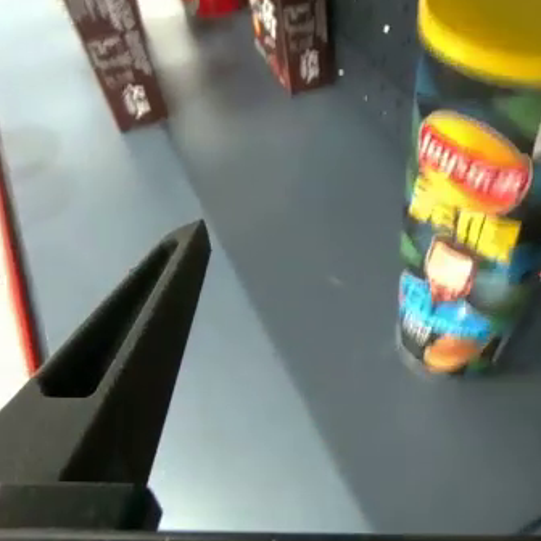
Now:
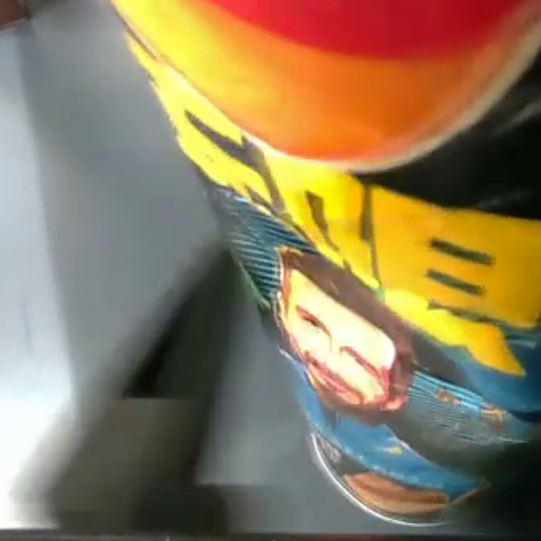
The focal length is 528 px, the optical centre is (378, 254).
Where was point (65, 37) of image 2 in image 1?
[190, 130]
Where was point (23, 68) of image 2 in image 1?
[163, 150]
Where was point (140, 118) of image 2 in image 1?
[251, 184]
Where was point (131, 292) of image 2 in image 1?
[272, 287]
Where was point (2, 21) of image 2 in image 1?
[149, 119]
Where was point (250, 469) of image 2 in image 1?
[364, 373]
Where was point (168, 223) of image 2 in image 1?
[285, 248]
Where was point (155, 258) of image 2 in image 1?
[282, 268]
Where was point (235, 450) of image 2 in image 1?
[354, 364]
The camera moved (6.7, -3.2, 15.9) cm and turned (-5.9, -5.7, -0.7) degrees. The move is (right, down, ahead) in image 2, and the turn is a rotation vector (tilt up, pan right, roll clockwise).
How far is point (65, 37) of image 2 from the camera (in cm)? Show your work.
In image 1: (190, 130)
Lens distortion: small
Corrected for the turn = (190, 130) rotated by (5.9, 5.7, 0.7) degrees = (245, 74)
Disparity in x = 245 - 65 = 180 px
Pixels from centre = 245 - 378 = -133 px
Depth = (focal length × move right - pixels from centre × move ahead) / disparity = (528 × 6.7 - (-133) × 15.9) / 180 = (3537.6 - (-2114.7)) / 180 = 5652.3 / 180 = 31.4 cm
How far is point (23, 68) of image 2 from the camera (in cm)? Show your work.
In image 1: (163, 150)
Lens distortion: small
Corrected for the turn = (163, 150) rotated by (5.9, 5.7, 0.7) degrees = (219, 95)
Disparity in x = 219 - 23 = 196 px
Pixels from centre = 219 - 378 = -159 px
Depth = (focal length × move right - pixels from centre × move ahead) / disparity = (528 × 6.7 - (-159) × 15.9) / 196 = (3537.6 - (-2528.1)) / 196 = 6065.7 / 196 = 30.9 cm
